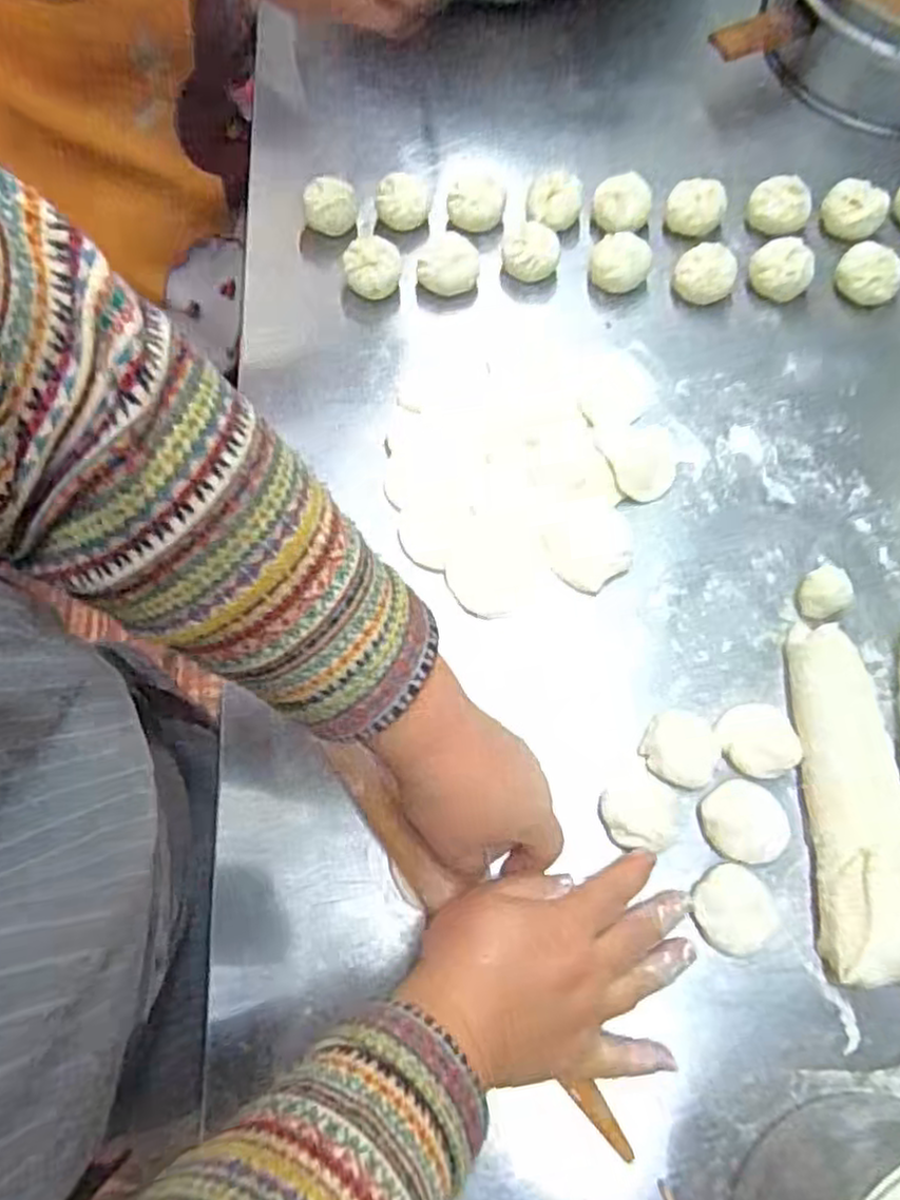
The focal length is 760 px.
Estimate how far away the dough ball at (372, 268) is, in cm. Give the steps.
Opposite edges: (372, 234), (372, 301)
Physical span ≈ 4.8 cm
Span in pixels = 301 - 234 = 67 px
Depth = focal length · physical span / span in pixels = 760 · 4.8 / 67 = 54.4 cm
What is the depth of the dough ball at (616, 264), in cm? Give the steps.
Opposite edges: (588, 264), (652, 264)
Physical span ≈ 4.6 cm
Span in pixels = 652 - 588 = 64 px
Depth = focal length · physical span / span in pixels = 760 · 4.6 / 64 = 54.6 cm
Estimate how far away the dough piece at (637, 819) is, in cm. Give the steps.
Opposite edges: (598, 814), (677, 814)
Physical span ≈ 4.5 cm
Span in pixels = 677 - 598 = 79 px
Depth = focal length · physical span / span in pixels = 760 · 4.5 / 79 = 43.3 cm
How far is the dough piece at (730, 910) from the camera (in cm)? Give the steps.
Opposite edges: (735, 864), (735, 958)
Physical span ≈ 5.1 cm
Span in pixels = 958 - 864 = 94 px
Depth = focal length · physical span / span in pixels = 760 · 5.1 / 94 = 41.2 cm
